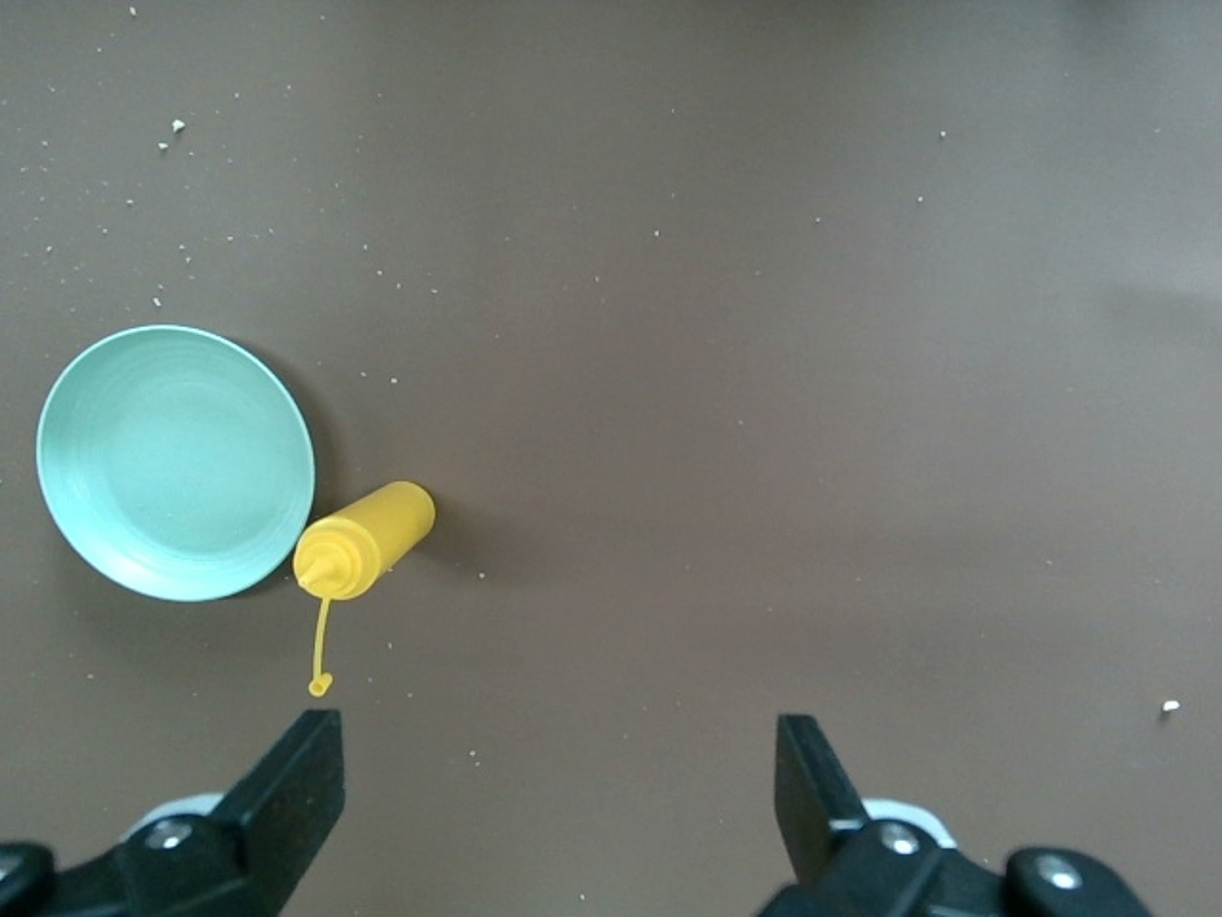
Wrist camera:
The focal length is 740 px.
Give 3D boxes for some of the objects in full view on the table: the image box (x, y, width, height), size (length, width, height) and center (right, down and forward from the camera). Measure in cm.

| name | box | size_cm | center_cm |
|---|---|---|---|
| yellow squeeze bottle | [294, 481, 141, 216] | [9.5, 4.5, 15.7] | [-14.5, 6.8, 47.7] |

